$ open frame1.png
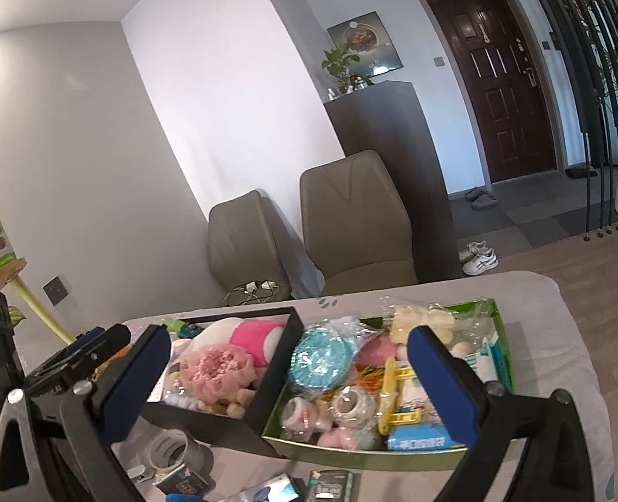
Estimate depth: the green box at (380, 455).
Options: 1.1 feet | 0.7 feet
0.7 feet
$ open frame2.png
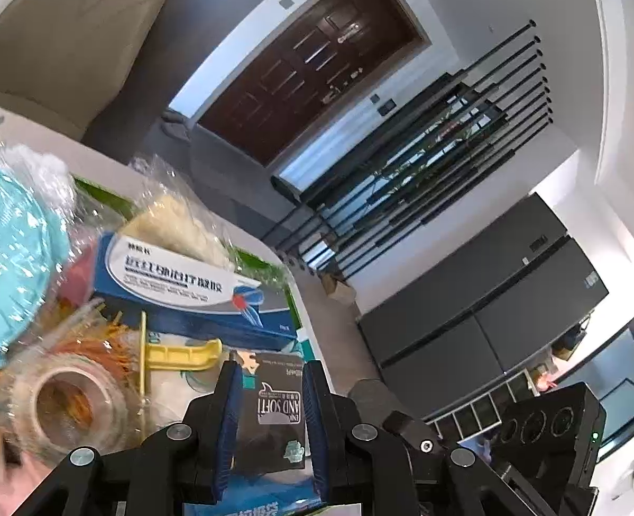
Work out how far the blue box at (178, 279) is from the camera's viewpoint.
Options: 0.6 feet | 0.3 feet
0.6 feet
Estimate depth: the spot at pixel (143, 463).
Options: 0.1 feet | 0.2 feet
0.2 feet
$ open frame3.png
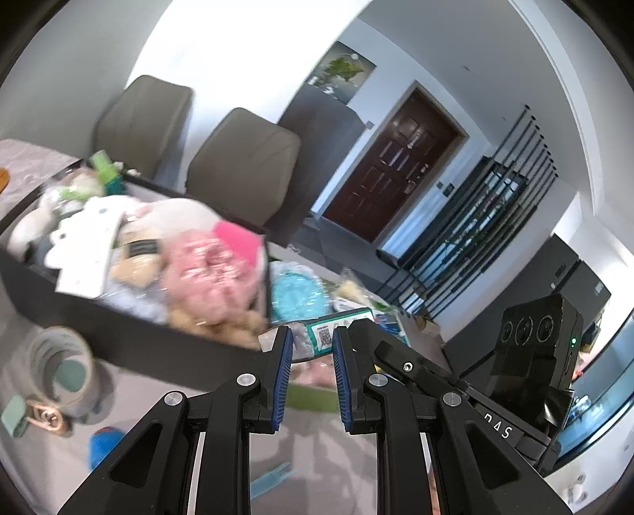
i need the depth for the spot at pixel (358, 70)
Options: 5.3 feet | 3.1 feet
3.1 feet
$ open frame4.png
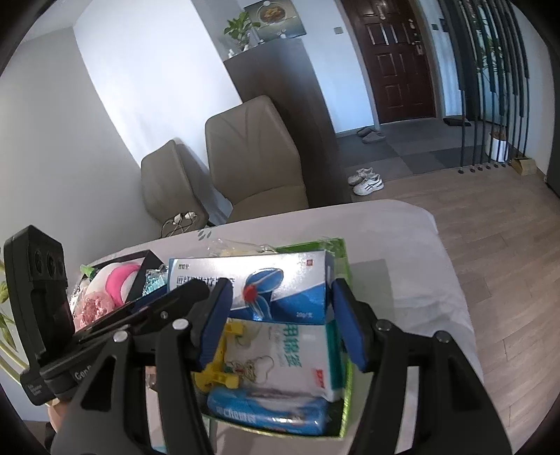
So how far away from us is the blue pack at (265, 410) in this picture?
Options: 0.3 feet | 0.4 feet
0.4 feet
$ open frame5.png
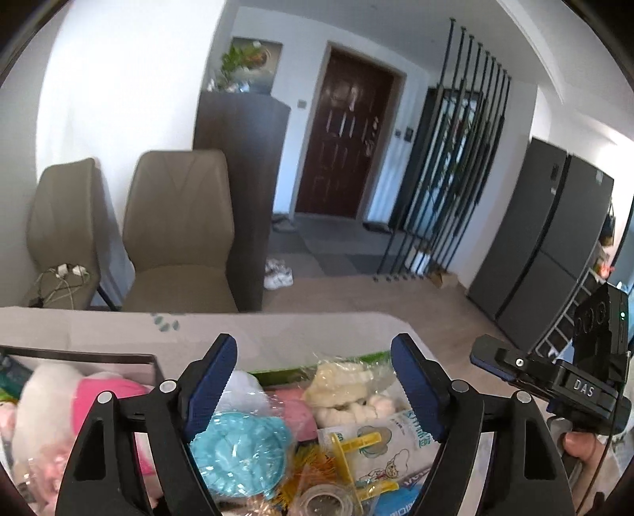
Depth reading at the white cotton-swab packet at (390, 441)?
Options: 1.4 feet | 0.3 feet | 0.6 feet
0.6 feet
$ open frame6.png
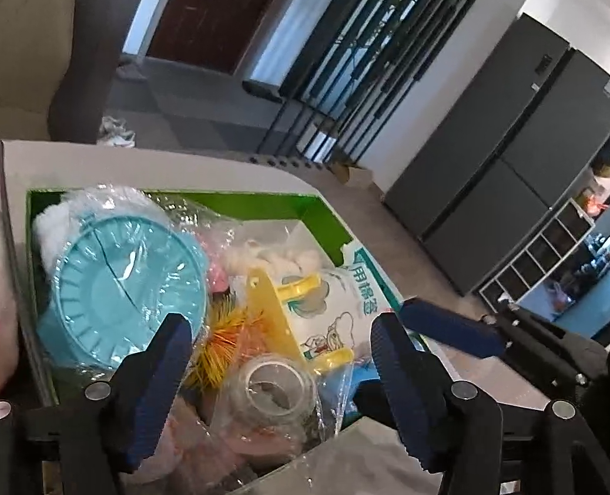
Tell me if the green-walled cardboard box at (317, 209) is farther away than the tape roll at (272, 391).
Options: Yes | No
Yes
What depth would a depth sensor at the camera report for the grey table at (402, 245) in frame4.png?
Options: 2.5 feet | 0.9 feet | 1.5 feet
0.9 feet
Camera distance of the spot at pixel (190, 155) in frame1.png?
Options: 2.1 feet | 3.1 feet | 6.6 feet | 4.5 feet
4.5 feet
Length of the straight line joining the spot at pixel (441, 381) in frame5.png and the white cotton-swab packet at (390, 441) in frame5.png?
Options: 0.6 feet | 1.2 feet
0.6 feet
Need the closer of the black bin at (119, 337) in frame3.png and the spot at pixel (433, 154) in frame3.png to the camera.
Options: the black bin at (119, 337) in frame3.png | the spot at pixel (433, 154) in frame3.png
the black bin at (119, 337) in frame3.png
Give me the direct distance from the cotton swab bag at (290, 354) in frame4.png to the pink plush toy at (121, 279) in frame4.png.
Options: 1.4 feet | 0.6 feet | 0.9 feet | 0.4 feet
0.9 feet
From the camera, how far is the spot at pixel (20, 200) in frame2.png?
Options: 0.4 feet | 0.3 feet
0.3 feet
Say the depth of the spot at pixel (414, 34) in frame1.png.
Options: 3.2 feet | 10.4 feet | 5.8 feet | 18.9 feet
5.8 feet
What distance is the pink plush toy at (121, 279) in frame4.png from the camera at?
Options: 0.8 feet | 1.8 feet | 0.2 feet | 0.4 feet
0.8 feet
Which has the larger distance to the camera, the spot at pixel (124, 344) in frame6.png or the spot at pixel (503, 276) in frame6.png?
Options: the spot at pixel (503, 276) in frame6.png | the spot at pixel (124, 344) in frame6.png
the spot at pixel (503, 276) in frame6.png
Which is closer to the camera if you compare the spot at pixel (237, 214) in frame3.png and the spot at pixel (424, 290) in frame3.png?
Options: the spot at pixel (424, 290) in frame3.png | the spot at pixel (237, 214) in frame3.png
the spot at pixel (237, 214) in frame3.png
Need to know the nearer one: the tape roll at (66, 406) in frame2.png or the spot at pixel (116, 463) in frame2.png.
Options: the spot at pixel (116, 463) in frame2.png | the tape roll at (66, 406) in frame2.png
the spot at pixel (116, 463) in frame2.png
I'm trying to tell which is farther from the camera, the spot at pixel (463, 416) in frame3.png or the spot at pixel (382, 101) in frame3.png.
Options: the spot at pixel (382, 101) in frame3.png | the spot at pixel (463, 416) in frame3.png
the spot at pixel (382, 101) in frame3.png
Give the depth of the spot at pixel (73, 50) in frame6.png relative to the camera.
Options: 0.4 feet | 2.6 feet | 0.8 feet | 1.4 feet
2.6 feet
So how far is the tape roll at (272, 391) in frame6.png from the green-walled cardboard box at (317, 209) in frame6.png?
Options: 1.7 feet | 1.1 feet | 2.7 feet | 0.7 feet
0.7 feet
